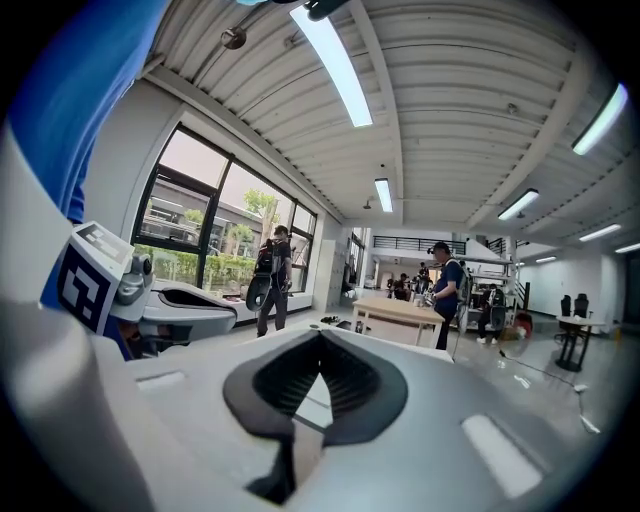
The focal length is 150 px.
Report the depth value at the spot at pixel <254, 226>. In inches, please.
101.2 in.
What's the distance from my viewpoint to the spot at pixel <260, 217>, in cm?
265.2 cm.
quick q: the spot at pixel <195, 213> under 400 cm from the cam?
Yep.
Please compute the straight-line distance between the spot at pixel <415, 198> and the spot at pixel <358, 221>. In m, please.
2.213 m.
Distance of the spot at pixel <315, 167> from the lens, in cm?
254.1 cm.
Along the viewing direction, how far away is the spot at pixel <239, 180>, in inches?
85.2 in.
